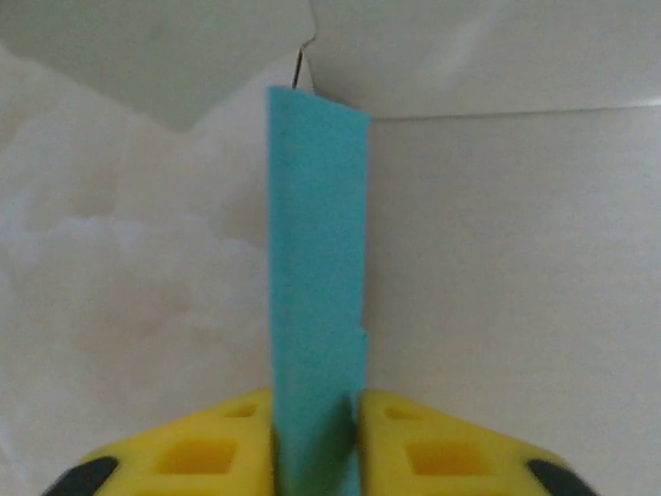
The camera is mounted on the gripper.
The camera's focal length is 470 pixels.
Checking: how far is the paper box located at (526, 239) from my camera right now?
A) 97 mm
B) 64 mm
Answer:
A
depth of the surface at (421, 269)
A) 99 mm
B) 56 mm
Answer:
A
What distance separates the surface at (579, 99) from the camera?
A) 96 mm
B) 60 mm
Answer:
A
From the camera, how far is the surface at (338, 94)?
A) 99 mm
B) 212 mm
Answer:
A
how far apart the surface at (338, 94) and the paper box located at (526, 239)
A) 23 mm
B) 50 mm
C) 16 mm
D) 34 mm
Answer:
B
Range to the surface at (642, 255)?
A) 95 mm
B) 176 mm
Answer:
A
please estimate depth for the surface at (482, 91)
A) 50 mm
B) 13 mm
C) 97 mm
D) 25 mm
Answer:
C
